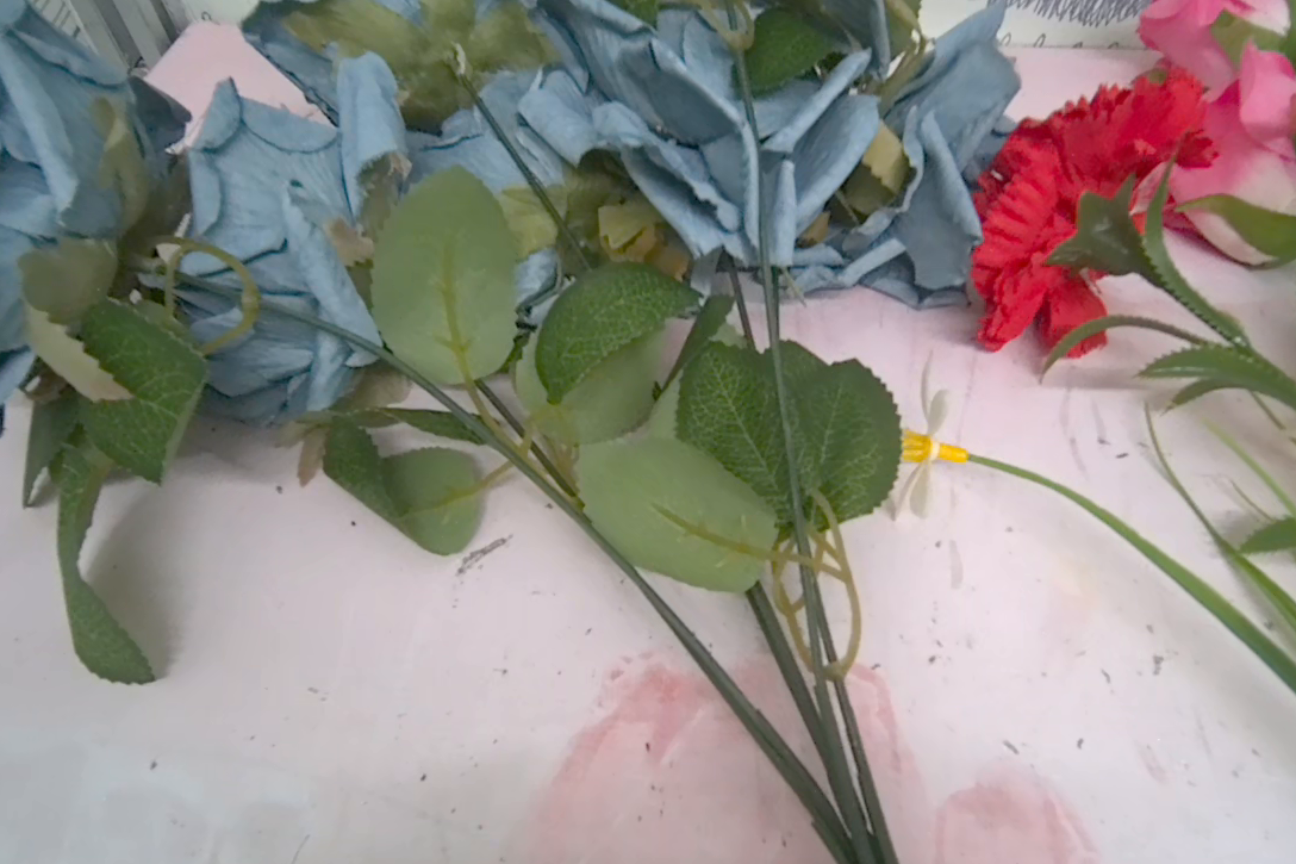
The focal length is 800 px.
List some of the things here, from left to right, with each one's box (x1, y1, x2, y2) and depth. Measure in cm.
- yellow white artificial flower: [891, 359, 968, 517]; 20.2 cm
- red carnation flower: [972, 69, 1215, 349]; 20.4 cm

